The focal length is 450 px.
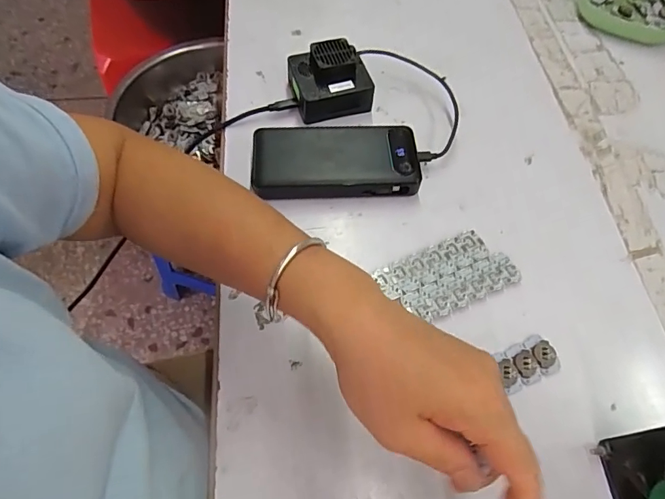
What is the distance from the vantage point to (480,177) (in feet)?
1.463

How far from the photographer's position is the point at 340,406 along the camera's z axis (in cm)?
33.5

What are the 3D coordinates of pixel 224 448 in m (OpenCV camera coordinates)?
(-0.078, 0.143, 0.325)

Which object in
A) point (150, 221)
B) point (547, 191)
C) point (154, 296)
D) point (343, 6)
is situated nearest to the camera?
point (150, 221)

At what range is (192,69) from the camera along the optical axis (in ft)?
2.955

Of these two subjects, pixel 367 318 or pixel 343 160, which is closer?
pixel 367 318

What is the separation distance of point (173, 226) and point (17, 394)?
12.3 centimetres

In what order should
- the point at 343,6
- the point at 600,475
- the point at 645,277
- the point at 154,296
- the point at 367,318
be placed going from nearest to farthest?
1. the point at 367,318
2. the point at 600,475
3. the point at 645,277
4. the point at 343,6
5. the point at 154,296

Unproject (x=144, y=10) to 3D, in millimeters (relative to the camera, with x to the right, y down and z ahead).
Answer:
(-367, -467, 882)

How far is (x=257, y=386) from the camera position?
0.345 m

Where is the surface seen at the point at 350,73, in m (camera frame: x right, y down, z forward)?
(0.019, -0.181, 0.465)

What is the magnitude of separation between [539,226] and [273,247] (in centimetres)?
28.6

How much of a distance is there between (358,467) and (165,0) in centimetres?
88.8

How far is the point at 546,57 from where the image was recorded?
555 millimetres

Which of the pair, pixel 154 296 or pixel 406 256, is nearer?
pixel 406 256

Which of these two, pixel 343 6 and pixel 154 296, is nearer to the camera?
pixel 343 6

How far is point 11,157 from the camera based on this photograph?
0.235 meters

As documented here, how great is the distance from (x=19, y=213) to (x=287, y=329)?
0.198 meters

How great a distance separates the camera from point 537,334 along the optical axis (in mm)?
373

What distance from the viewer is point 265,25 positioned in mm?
558

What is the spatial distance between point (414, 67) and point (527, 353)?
323mm

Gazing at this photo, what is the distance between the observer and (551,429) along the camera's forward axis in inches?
13.31
